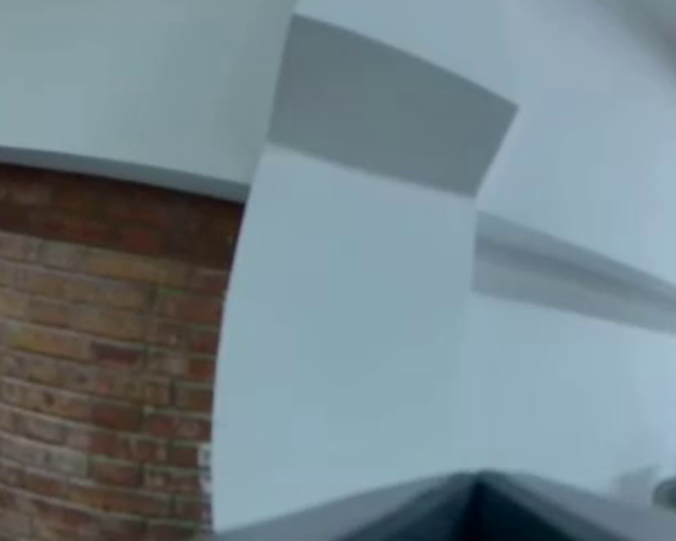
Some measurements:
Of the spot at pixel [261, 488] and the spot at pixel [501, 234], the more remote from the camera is the spot at pixel [501, 234].
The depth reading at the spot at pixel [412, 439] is 51cm.
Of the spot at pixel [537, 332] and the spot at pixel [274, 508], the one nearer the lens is the spot at pixel [274, 508].
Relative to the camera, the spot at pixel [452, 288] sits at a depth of 57cm.
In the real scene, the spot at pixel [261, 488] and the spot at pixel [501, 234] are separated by 72cm, point to point.
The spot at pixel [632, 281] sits 82cm from the camera.
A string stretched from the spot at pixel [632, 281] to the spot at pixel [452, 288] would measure 79cm.
